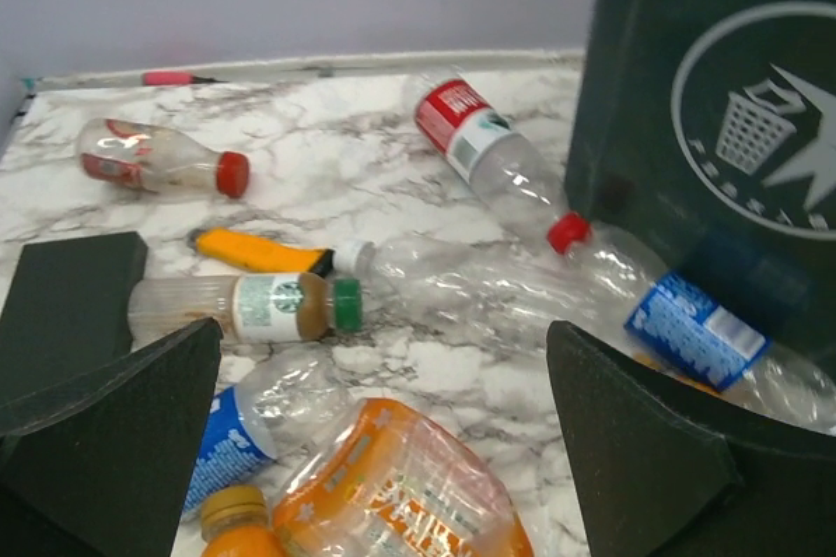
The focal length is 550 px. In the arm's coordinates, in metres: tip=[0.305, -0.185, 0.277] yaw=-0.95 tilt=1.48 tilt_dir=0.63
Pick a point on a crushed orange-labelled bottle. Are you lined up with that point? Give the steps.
Crushed orange-labelled bottle: pixel (395, 496)
Spot straight below the gripper: (406, 502)
Gap right in the picture ≈ -0.006 m
Gap up in the picture ≈ 0.004 m
Picture right, in the arm's axes = (cos(yaw), sin(yaw)) = (cos(-0.95), sin(-0.95)) = (0.582, -0.813)
Picture up, in the arm's axes = (-sin(yaw), cos(yaw)) = (0.813, 0.582)
Move = gap right × picture right + gap up × picture up = -0.006 × (0.582, -0.813) + 0.004 × (0.813, 0.582) = (0.000, 0.007) m
New position = tip + move = (0.305, -0.185) + (0.000, 0.007) = (0.305, -0.178) m
Length of the move = √(0.000² + 0.007²) = 0.007 m
Lined up (within 0.02 m)? 0.007 < 0.02, so yes
